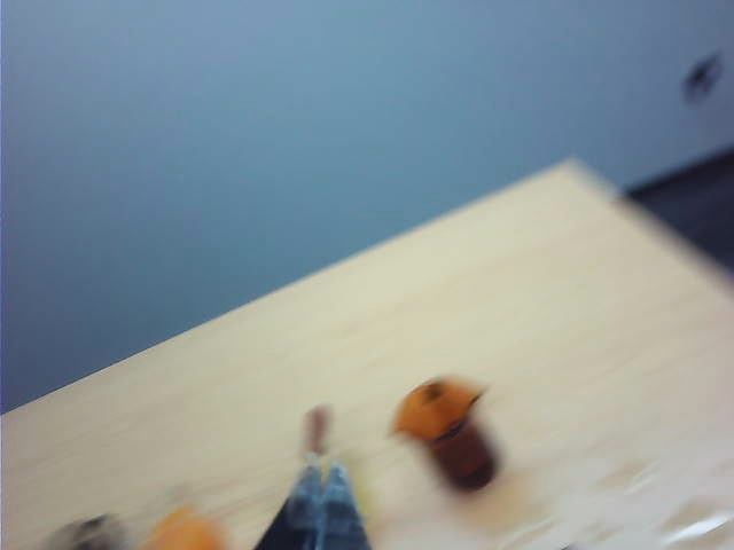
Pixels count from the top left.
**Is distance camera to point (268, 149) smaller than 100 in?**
yes

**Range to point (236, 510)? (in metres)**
0.459 m

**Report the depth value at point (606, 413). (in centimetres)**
37.0 cm

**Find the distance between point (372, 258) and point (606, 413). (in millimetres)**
432 mm

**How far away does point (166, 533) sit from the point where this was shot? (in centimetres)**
41.6 cm

